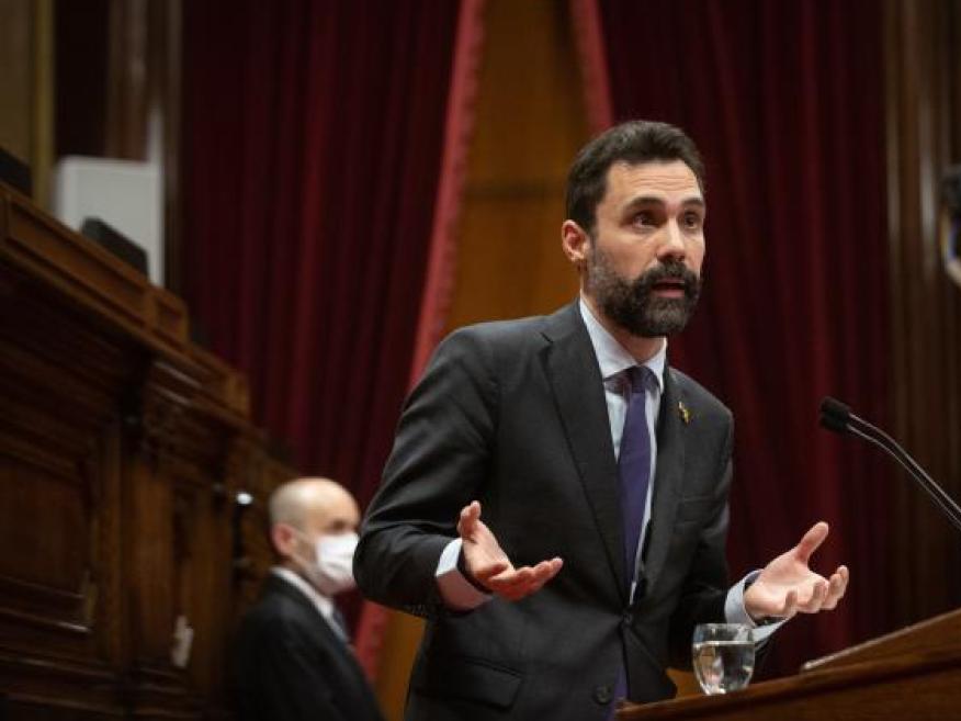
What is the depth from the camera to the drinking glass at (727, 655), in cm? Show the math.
Edge pixels: (723, 623), (723, 694)
Real size across the view ≈ 9.3 cm
Size in pixels = 694 - 623 = 71 px
Focal length ≈ 3910 px
Distance from the camera = focal length · real size / size in pixels = 3910 · 9.3 / 71 = 512.2 cm
